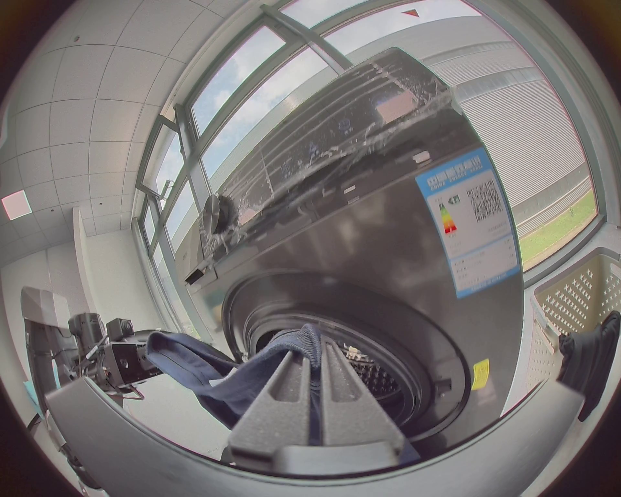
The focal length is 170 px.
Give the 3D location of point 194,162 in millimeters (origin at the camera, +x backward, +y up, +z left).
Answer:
(-1352, 848, 1158)

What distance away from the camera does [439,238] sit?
11.3 centimetres

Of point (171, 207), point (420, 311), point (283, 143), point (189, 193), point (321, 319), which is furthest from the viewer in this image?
point (171, 207)

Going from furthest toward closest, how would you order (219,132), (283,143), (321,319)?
(219,132) → (321,319) → (283,143)

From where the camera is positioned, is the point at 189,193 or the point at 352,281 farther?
the point at 189,193

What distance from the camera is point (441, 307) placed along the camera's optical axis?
0.404 ft

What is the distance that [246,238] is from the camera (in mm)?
204

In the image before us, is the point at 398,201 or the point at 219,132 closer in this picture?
the point at 398,201

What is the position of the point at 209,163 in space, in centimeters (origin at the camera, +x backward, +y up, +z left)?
(-137.8, 82.2, 99.7)

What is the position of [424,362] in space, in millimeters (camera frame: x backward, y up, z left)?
(-148, -134, -131)

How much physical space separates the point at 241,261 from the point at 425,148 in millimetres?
240

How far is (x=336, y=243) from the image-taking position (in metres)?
0.155

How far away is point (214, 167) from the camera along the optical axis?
135.4 centimetres

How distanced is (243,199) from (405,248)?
18.3 cm

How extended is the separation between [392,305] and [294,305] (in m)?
0.122

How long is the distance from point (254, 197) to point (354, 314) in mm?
173

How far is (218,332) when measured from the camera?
352 mm

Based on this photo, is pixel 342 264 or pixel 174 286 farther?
pixel 174 286

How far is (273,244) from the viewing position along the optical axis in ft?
0.620

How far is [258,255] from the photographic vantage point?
0.203 metres

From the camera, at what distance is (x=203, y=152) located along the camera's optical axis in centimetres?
137.1

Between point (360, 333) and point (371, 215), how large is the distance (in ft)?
0.435

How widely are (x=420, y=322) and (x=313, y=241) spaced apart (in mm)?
134
